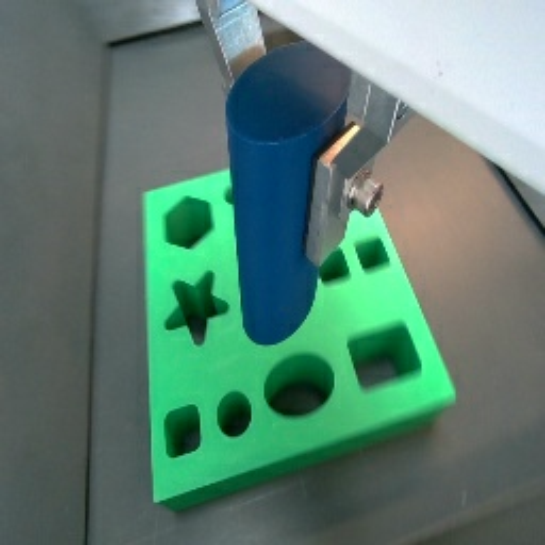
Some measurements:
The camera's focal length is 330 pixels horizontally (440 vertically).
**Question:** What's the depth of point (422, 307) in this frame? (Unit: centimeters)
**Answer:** It's about 33.8 centimetres away.

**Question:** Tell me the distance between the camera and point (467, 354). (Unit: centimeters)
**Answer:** Estimated at 31.5 centimetres.

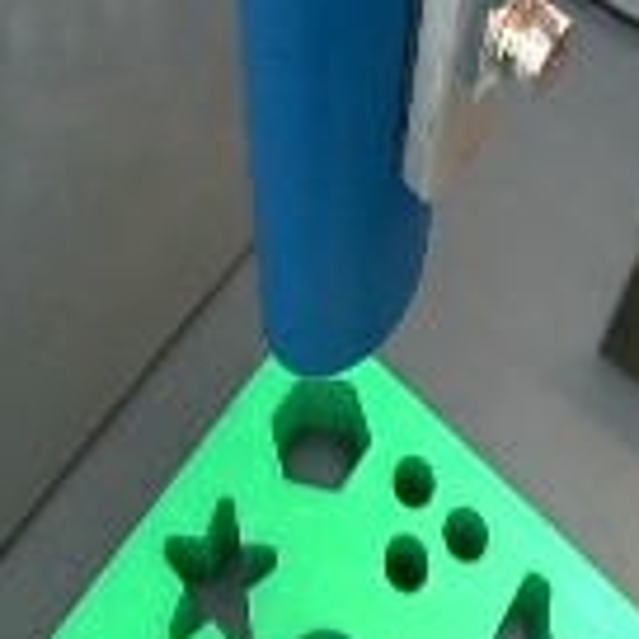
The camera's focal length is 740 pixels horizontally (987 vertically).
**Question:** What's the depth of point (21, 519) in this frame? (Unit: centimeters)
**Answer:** It's about 42.2 centimetres away.

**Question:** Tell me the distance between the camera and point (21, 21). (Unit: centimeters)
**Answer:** Estimated at 40.1 centimetres.

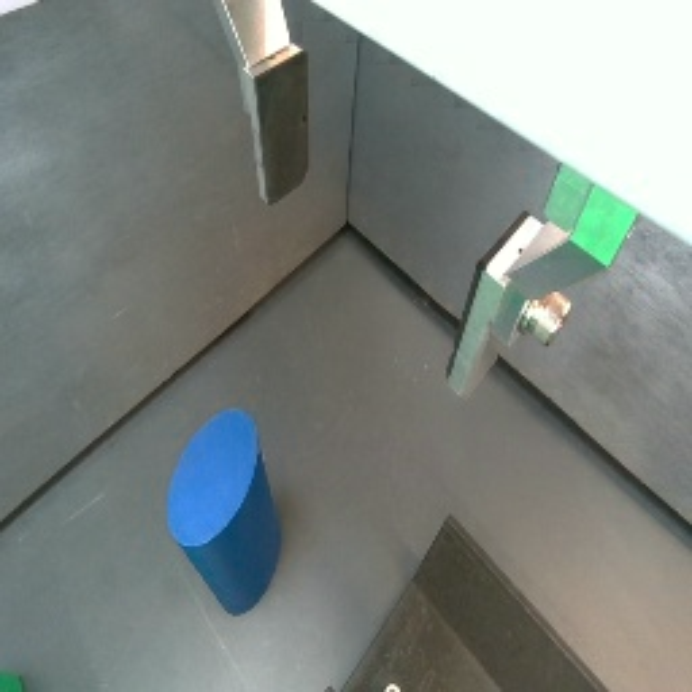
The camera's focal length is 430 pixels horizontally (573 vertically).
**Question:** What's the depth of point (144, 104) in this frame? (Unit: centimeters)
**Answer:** It's about 31.2 centimetres away.

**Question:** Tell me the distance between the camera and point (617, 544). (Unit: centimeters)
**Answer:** Estimated at 27.7 centimetres.

